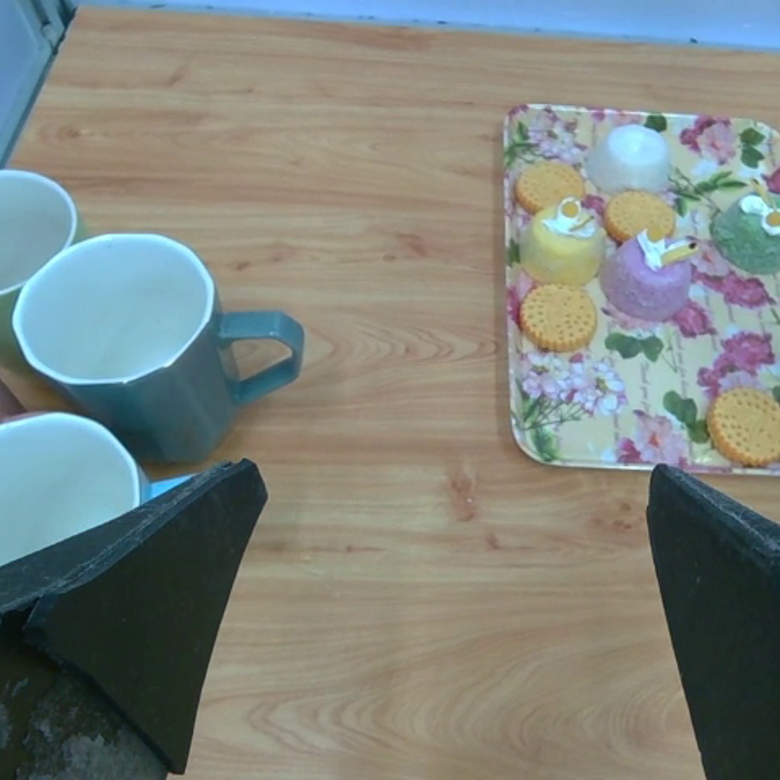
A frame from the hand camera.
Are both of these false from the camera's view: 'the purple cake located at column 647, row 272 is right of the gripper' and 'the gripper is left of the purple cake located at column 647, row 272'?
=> no
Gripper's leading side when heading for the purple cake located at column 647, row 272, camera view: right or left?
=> right
